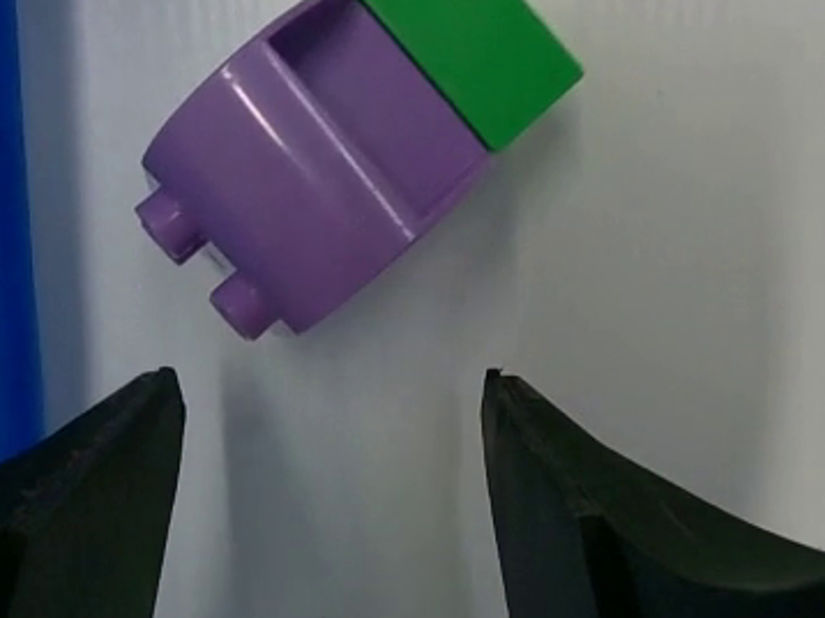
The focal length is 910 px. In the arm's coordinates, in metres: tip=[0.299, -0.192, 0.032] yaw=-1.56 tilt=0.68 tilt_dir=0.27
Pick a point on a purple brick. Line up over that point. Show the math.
Purple brick: pixel (305, 194)
Where the gripper would land: (365, 348)
Error right in the picture ≈ 0.000 m
Error up in the picture ≈ 0.035 m
Picture right, in the arm's axes = (cos(yaw), sin(yaw)) = (cos(-1.56), sin(-1.56)) = (0.011, -1.000)
Picture up, in the arm's axes = (-sin(yaw), cos(yaw)) = (1.000, 0.011)
Move = error right * picture right + error up * picture up = 0.000 * (0.011, -1.000) + 0.035 * (1.000, 0.011) = (0.035, 0.000) m
New position = tip + move = (0.299, -0.192) + (0.035, 0.000) = (0.334, -0.192) m
Length of the move = sqrt(0.035^2 + 0.000^2) = 0.035 m
Lined up before moving (within 0.02 m)? 0.035 >= 0.02, so no
